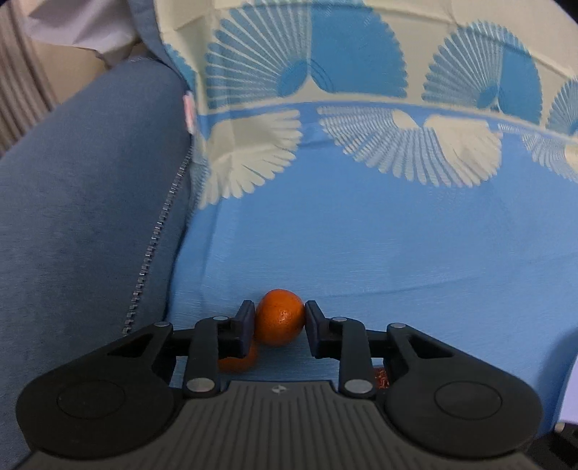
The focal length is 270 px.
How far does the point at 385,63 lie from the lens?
0.917 ft

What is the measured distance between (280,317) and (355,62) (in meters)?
0.320

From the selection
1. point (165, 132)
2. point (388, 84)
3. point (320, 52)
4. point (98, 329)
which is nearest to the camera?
point (98, 329)

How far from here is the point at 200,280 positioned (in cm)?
22.0

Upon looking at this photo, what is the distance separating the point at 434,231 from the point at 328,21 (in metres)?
0.277

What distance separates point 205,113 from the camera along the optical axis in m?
0.311

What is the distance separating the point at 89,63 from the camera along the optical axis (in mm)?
280

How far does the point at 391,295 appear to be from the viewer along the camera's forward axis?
0.639 feet

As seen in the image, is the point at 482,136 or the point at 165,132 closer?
the point at 165,132

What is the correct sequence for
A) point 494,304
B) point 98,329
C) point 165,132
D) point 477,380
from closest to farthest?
point 477,380, point 98,329, point 494,304, point 165,132

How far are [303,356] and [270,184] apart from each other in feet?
0.624

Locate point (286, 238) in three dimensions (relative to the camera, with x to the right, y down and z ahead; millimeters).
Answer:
(5, -3, 245)

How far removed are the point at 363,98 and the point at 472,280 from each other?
0.266 metres

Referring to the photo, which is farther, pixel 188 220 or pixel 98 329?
pixel 188 220

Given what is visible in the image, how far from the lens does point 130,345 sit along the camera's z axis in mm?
76

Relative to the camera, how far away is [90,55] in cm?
26.7

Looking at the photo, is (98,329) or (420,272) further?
(420,272)

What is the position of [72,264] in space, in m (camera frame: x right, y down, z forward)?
(-0.124, 0.013, 0.123)

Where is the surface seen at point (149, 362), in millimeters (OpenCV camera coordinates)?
(-38, 35, 66)

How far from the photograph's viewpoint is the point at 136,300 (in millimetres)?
181

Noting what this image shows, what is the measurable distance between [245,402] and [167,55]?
382 mm

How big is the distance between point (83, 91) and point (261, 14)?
0.751ft

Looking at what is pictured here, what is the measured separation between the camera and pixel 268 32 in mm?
254
